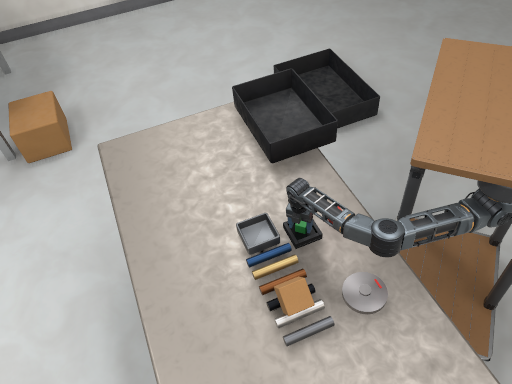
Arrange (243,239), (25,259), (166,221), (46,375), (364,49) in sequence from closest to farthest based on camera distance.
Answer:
(243,239), (166,221), (46,375), (25,259), (364,49)

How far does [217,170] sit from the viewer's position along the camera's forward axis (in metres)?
2.080

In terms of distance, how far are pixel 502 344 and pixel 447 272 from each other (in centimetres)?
43.0

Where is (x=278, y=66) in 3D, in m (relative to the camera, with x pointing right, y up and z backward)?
(0.194, 1.080, -3.805)

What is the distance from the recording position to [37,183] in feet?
10.808

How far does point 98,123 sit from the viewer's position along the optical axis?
12.207 ft

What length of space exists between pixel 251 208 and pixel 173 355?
0.684 meters

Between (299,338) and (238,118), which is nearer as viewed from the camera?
(299,338)

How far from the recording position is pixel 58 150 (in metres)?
3.460

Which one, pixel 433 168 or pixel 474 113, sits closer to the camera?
pixel 433 168

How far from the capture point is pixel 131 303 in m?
2.569

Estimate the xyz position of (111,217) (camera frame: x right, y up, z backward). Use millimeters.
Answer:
(-986, -174, -3018)

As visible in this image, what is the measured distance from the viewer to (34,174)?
3.362 m

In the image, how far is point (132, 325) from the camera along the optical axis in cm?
247.7

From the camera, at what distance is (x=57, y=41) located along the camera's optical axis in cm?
471.7

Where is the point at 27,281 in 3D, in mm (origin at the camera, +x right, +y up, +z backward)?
(-1408, -551, -2724)

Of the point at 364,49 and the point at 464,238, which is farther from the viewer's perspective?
the point at 364,49

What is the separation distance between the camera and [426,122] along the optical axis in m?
1.491

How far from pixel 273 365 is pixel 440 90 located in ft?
3.704

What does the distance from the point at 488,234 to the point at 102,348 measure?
234.8 centimetres

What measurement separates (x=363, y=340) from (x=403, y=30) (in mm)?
3693

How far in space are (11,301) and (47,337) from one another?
376 mm

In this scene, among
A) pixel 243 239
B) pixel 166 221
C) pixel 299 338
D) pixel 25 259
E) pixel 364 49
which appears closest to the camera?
pixel 299 338
